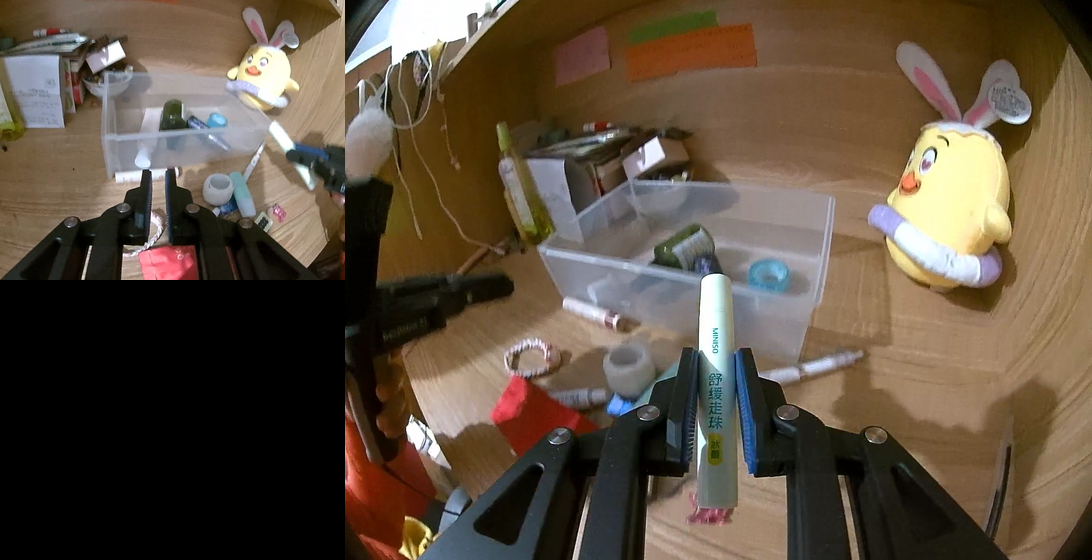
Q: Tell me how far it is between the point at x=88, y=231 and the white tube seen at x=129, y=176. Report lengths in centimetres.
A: 14.5 cm
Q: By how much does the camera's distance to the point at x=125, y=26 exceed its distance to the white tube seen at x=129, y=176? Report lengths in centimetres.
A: 9.6 cm
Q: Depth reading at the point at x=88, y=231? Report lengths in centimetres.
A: 6.6 cm
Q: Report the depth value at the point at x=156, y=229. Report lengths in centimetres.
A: 17.8 cm
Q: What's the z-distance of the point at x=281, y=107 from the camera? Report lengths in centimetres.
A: 35.0 cm
